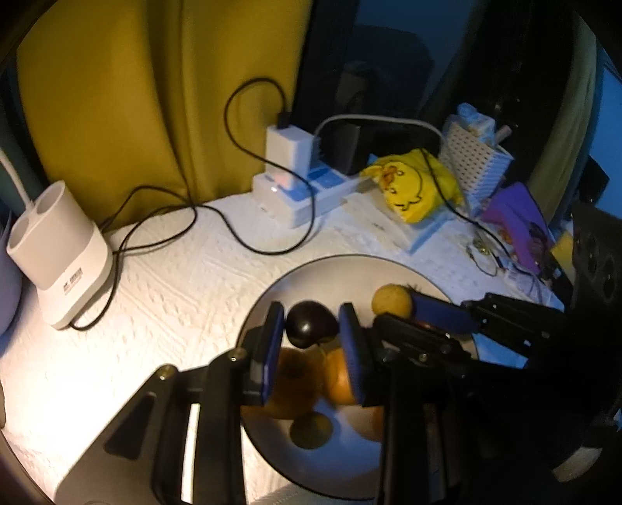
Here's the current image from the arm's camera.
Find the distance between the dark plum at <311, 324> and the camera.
The camera is 11.0 cm from the dark plum at <311, 324>.
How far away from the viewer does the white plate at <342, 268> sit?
Approximately 18.4 cm.
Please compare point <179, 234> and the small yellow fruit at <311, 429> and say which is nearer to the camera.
The small yellow fruit at <311, 429> is closest.
